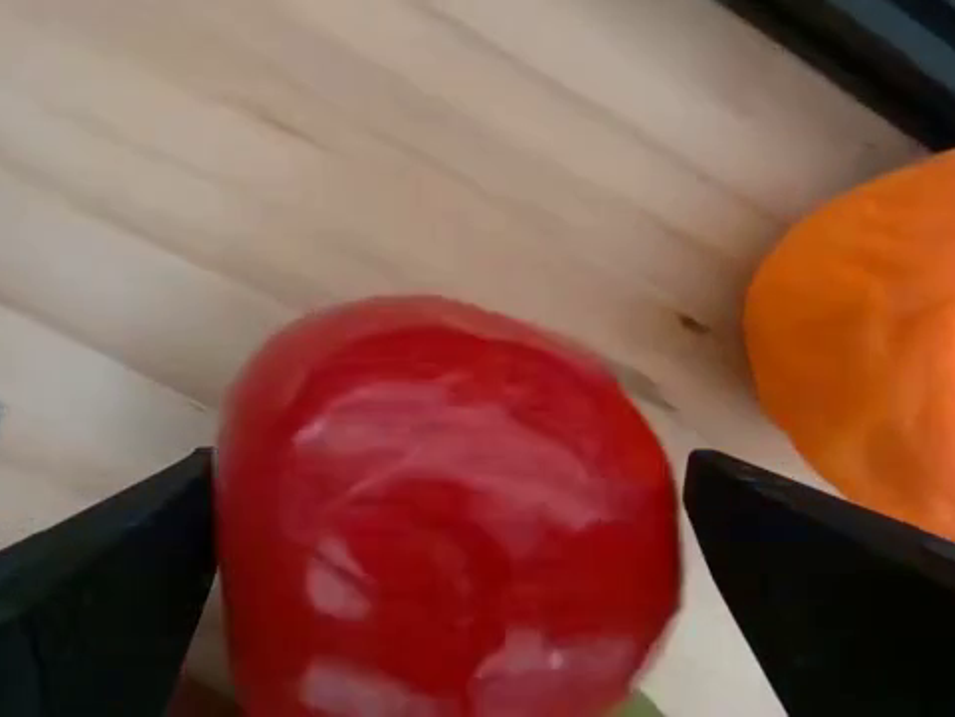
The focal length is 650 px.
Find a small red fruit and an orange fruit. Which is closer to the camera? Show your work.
Small red fruit: pixel (450, 496), depth ≈ 8.5 cm
Orange fruit: pixel (916, 341), depth ≈ 10.7 cm
Compare the depths: 8.5 < 10.7
Closer to the camera: small red fruit
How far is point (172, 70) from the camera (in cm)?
13.4
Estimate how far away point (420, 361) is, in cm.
8.9
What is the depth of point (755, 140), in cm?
15.3
